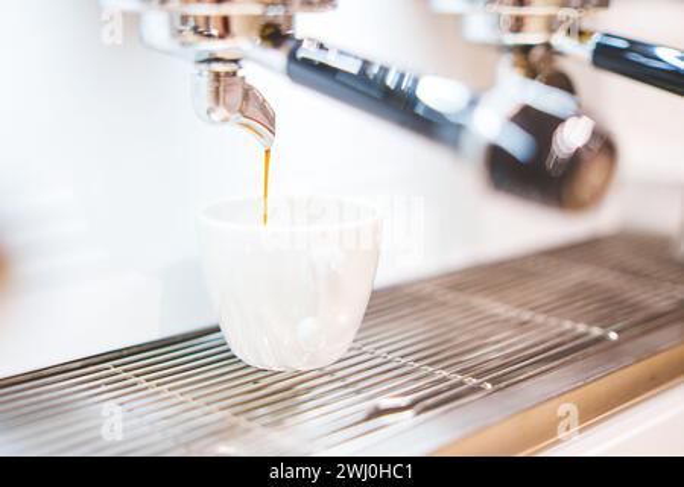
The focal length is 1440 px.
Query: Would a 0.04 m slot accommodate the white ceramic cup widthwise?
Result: no
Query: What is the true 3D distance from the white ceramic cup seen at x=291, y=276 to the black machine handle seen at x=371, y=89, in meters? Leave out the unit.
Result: 0.076
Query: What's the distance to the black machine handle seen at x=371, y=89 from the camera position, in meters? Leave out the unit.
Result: 0.534
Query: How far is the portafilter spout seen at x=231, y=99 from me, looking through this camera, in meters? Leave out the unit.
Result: 0.509
